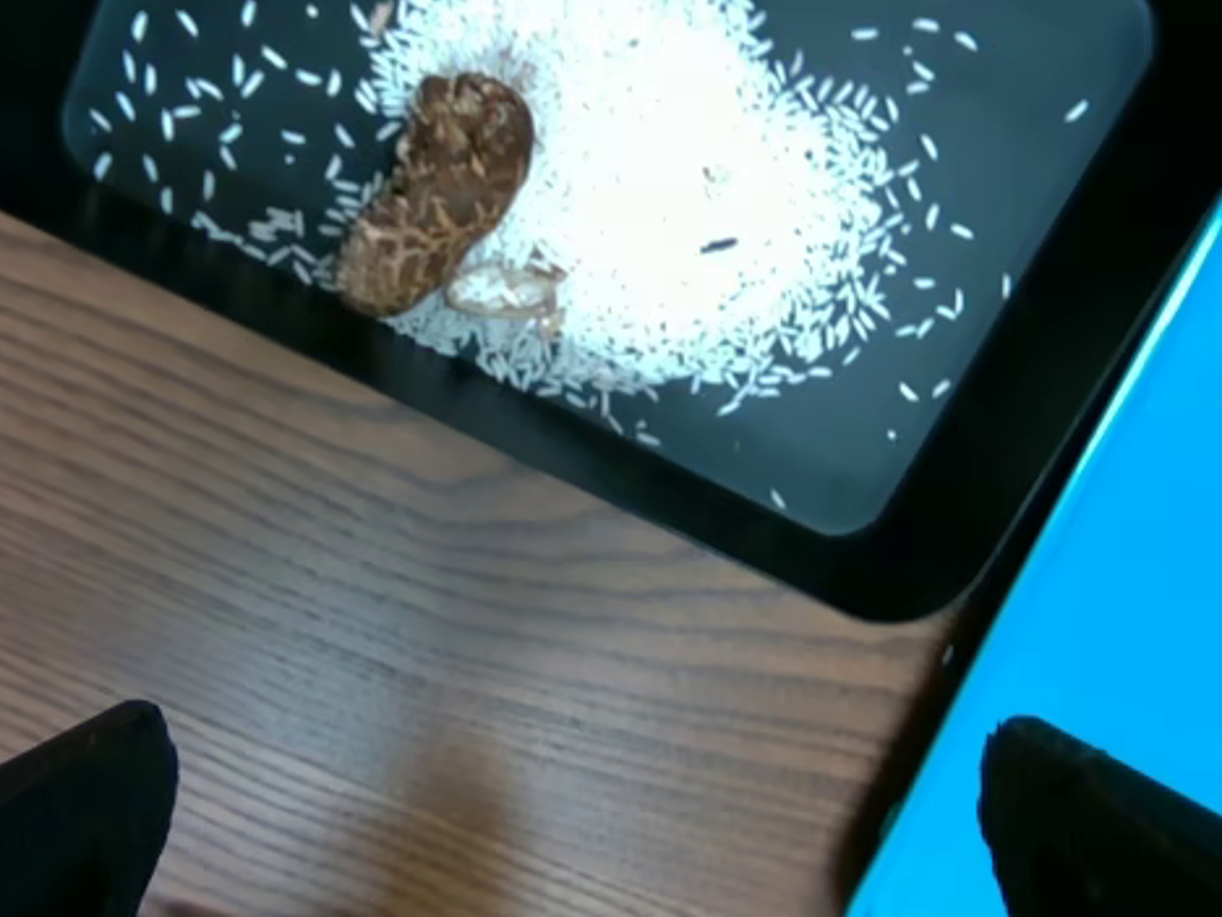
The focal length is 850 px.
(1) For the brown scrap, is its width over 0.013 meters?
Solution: yes
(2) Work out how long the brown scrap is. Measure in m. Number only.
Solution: 0.062
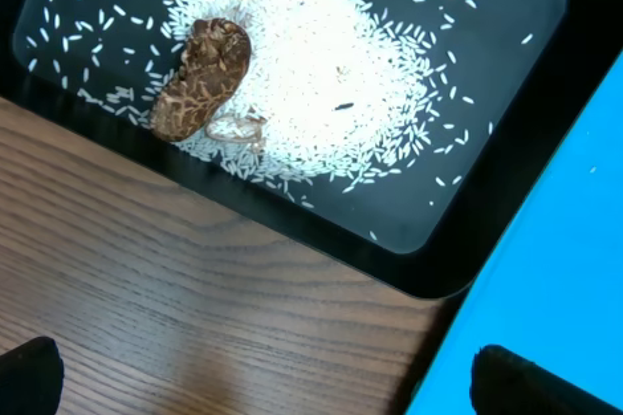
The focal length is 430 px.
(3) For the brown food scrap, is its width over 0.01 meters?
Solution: yes
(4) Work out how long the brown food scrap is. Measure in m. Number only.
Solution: 0.061
